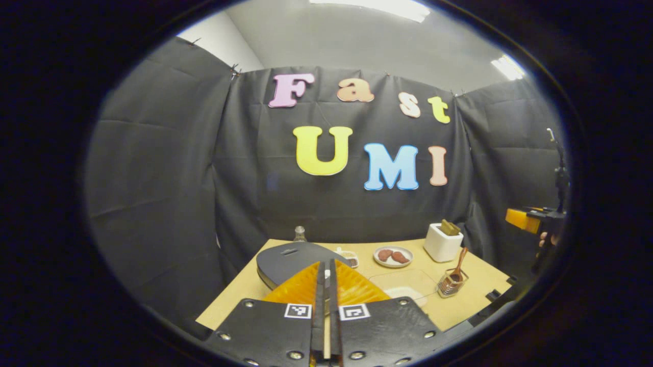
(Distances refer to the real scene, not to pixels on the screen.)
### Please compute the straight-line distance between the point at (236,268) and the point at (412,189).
148 centimeters.

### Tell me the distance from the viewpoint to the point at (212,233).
82 centimeters.

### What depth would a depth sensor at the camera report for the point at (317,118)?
94 centimeters.

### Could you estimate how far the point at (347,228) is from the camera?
101 centimeters.

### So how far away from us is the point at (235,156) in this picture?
92 centimeters.

